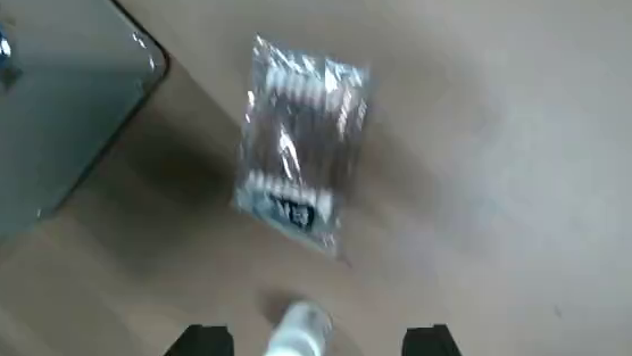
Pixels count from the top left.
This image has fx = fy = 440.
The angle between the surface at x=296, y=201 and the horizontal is 5 deg.
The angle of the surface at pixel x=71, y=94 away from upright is 0 deg.
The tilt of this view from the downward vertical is 17 deg.
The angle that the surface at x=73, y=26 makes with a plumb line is 1 deg.
